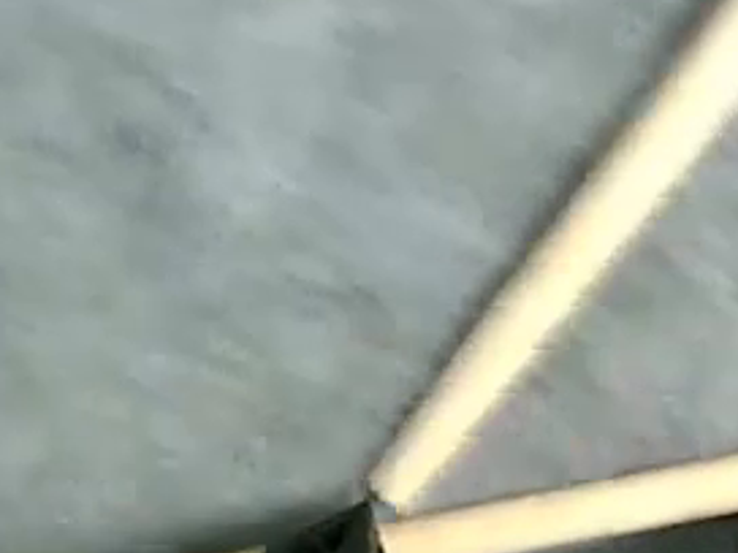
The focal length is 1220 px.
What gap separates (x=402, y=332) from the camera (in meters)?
0.13

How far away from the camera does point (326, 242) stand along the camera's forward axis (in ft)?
0.43

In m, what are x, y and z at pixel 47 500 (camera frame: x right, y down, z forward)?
(-0.037, 0.026, 0.144)

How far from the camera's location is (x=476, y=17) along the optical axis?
12.3cm

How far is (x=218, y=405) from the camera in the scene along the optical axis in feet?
0.46

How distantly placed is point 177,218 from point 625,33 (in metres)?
0.05

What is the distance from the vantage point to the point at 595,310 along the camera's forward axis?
13.4cm

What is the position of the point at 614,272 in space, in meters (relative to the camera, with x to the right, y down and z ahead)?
(0.027, 0.000, 0.132)

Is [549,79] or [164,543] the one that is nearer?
[549,79]

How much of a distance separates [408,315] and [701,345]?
3.3cm

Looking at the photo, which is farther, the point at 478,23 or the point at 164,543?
the point at 164,543

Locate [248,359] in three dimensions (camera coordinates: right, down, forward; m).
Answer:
(-0.013, 0.009, 0.137)

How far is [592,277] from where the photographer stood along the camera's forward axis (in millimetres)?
128

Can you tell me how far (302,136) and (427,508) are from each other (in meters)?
0.05

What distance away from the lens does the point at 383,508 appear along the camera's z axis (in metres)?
0.14

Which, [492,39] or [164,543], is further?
[164,543]

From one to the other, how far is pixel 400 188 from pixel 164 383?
0.04 m

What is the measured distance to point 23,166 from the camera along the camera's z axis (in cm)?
13.1

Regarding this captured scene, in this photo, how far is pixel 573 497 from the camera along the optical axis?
13.7 cm

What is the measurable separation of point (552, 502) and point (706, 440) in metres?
0.02
